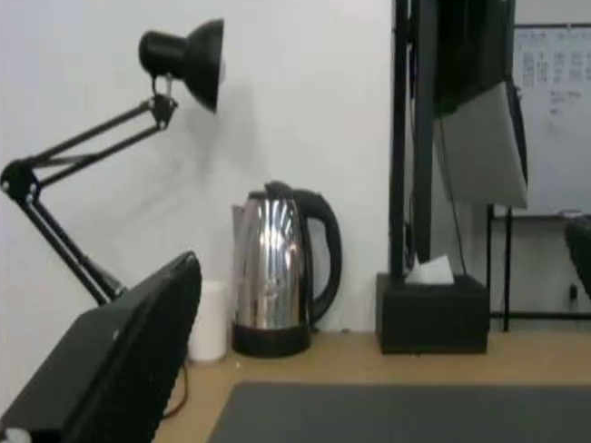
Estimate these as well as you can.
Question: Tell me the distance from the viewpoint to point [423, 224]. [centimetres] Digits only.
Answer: 103.3

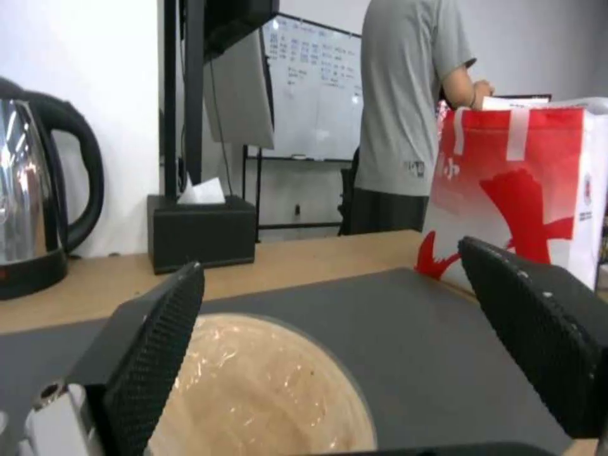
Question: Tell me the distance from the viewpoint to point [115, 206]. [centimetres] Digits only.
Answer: 63.1

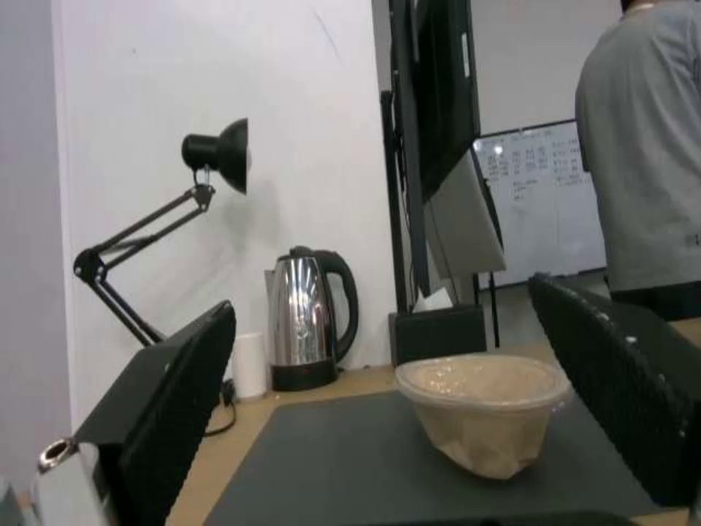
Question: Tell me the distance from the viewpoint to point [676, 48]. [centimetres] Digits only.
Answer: 102.9

